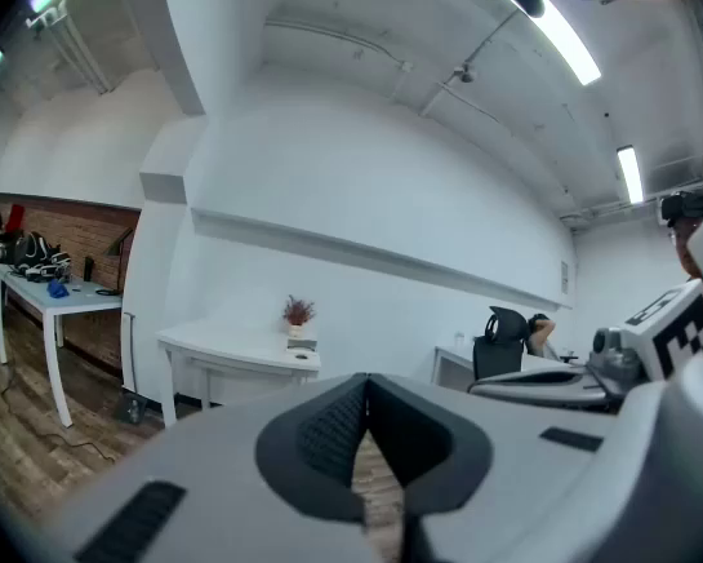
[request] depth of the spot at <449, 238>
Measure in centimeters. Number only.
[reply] 157.7
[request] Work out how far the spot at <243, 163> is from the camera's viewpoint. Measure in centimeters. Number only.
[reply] 117.4
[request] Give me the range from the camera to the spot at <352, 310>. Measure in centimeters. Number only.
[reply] 149.4
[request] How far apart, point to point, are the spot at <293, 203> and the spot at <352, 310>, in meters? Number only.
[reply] 0.891
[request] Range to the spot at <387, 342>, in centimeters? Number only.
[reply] 155.5
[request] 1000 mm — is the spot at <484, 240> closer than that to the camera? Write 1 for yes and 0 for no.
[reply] 0
